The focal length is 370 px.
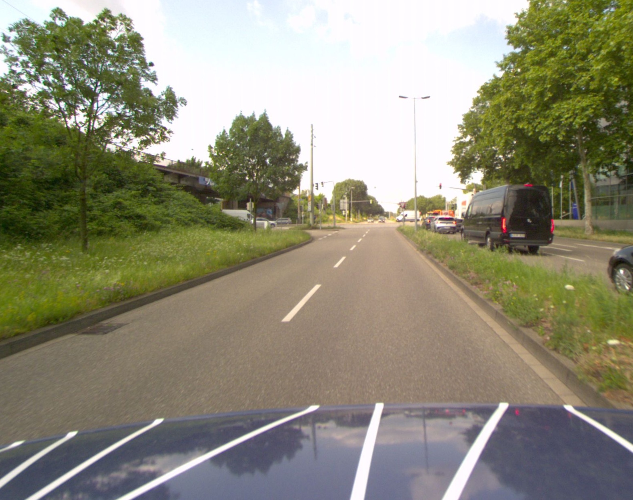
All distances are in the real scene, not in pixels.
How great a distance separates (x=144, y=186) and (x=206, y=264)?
15194 millimetres

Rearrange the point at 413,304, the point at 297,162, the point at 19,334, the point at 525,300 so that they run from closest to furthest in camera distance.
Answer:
1. the point at 525,300
2. the point at 19,334
3. the point at 413,304
4. the point at 297,162

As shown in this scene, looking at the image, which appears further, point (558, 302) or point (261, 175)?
point (261, 175)

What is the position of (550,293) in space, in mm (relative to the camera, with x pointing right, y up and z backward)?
(3797, -720, -5424)

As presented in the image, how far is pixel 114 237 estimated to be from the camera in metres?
16.5

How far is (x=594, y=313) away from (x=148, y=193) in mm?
24968

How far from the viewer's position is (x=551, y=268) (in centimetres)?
1066

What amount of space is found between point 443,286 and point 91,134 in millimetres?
11191

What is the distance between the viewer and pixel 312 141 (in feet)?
149

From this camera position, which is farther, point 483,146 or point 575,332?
point 483,146

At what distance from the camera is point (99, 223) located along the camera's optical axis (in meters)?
16.1

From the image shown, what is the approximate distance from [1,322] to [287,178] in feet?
73.4

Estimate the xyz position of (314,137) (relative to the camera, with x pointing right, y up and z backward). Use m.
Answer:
(0.14, 14.04, -45.41)

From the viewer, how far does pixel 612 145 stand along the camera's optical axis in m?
17.5

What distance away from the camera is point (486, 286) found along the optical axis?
6820 mm

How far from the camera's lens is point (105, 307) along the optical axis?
7165mm

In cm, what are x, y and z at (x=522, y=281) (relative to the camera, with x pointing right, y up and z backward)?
(371, -57, -608)

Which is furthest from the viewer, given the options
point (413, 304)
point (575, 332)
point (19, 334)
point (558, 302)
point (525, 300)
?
point (413, 304)

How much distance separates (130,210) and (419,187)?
1626 cm

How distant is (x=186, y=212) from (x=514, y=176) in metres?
30.7

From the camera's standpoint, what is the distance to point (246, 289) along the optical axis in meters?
9.39

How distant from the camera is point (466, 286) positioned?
710 centimetres

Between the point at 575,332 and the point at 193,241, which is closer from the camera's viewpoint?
the point at 575,332
